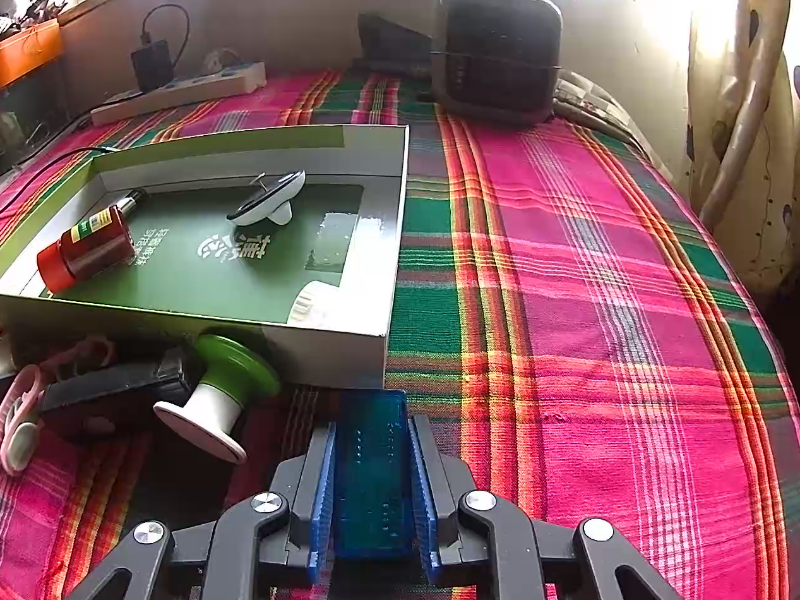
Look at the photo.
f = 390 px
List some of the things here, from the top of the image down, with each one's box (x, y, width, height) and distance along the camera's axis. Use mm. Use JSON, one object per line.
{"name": "black power adapter", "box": [131, 4, 59, 90], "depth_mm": 365}
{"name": "red bottle", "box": [37, 189, 109, 105], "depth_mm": 164}
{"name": "green and white spool", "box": [153, 335, 127, 129], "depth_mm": 117}

